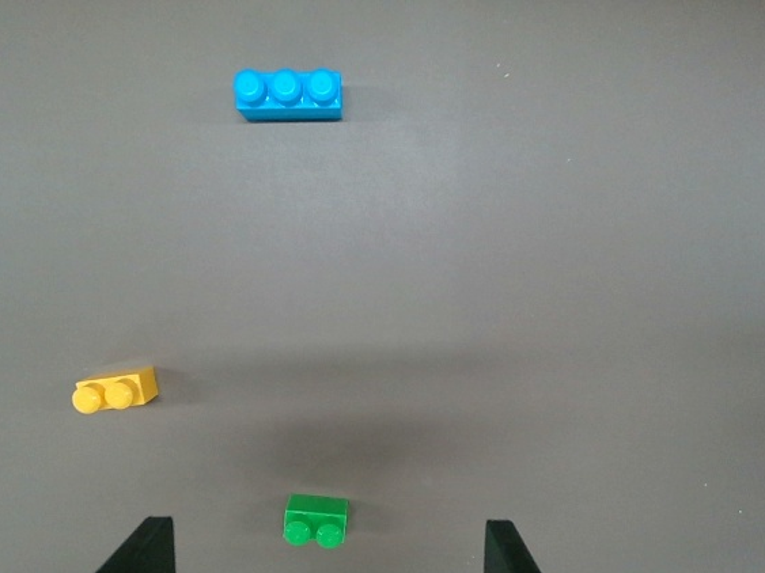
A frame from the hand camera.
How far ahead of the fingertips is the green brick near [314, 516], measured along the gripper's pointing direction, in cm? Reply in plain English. Looking down the gripper's axis, the fingertips are behind the green brick near [314, 516] by 35.5 centimetres.
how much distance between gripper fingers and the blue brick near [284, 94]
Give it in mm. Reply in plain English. From the fingertips, the distance to the blue brick near [284, 94] comes to 403 millimetres.
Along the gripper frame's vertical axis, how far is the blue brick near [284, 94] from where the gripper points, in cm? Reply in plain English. In the gripper's frame, the vertical correction needed to align with the blue brick near [284, 94] is 24.3 centimetres up.
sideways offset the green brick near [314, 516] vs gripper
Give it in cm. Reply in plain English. Laterally, the green brick near [314, 516] lies away from the gripper tips by 4.2 centimetres to the left.
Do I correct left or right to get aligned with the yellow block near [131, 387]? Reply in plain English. With the gripper as reference, the yellow block near [131, 387] sits to the left.
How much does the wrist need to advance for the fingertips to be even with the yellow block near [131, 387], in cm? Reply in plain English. The approach depth from the fingertips to the yellow block near [131, 387] is about 33.7 centimetres.
